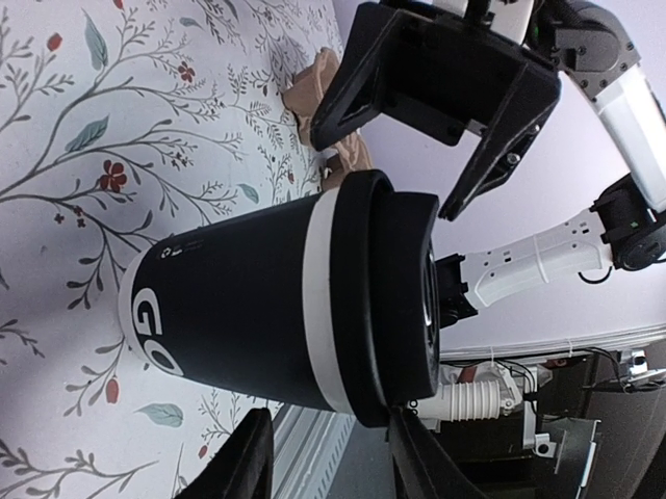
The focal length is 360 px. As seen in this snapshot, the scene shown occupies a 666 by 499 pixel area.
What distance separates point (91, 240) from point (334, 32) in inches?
21.12

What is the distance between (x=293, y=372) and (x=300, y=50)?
0.370 meters

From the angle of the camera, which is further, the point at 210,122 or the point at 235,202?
the point at 235,202

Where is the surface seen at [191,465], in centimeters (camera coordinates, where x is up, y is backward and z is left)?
(-11.5, -15.1, 7.2)

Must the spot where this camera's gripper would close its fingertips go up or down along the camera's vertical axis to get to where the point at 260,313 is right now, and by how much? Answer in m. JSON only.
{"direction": "up", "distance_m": 0.033}

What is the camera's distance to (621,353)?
23.24 inches

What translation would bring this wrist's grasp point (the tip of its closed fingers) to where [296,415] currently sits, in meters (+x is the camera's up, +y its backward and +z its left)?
(-0.088, -0.172, 0.028)

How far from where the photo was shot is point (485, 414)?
2.129 feet

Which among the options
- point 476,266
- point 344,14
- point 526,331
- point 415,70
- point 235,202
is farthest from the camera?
point 526,331

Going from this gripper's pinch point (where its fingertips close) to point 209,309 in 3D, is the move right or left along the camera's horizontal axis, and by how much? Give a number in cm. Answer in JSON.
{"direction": "left", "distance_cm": 3.7}

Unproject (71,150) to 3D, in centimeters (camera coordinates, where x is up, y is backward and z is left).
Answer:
(3.8, -11.3, 10.3)

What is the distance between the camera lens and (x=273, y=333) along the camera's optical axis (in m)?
0.092

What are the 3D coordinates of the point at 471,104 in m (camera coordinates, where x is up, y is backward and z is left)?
(0.073, -0.164, -0.074)

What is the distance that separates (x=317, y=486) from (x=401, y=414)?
267 millimetres

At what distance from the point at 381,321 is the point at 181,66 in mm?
185

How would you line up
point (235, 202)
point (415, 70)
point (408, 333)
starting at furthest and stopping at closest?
point (235, 202) → point (415, 70) → point (408, 333)

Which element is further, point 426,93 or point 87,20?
point 426,93

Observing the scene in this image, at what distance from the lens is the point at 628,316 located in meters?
0.587

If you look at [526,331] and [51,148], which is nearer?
[51,148]

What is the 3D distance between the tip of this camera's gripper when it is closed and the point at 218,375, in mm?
41

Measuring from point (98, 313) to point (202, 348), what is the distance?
0.180 feet

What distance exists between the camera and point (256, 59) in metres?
0.264

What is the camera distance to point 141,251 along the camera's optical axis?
0.481ft

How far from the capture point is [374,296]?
8.5 centimetres

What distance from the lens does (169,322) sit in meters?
0.111

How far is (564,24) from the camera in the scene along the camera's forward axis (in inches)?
6.53

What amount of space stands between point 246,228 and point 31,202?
8.2 cm
